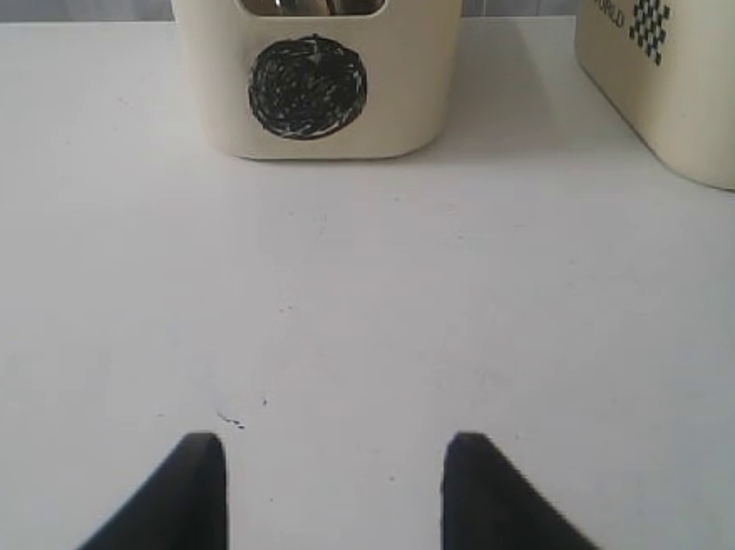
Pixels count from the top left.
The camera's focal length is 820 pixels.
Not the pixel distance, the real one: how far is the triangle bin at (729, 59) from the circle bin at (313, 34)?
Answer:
About 21.0 centimetres
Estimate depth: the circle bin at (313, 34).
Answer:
About 43.8 centimetres
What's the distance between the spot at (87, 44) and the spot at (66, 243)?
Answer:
About 28.0 centimetres
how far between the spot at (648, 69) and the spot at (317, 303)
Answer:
About 25.4 centimetres
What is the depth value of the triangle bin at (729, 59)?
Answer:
About 42.6 centimetres
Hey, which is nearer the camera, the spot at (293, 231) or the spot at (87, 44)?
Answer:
The spot at (293, 231)
